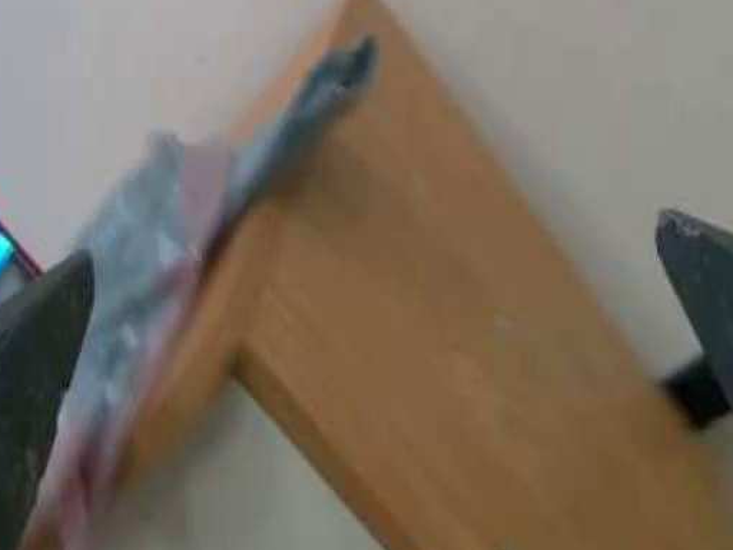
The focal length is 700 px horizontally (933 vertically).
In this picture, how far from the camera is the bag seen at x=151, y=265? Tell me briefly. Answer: About 284 mm.
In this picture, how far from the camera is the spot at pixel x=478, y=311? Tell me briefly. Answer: About 410 mm.
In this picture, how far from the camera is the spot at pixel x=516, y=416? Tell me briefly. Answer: About 387 mm.
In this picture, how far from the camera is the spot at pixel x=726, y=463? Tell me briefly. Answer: About 642 mm.
